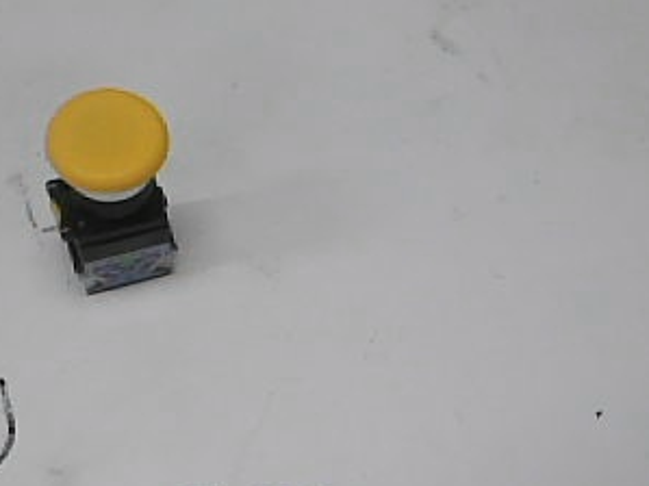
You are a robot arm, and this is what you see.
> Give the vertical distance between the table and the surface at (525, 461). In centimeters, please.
Its height is 0.0 centimetres.
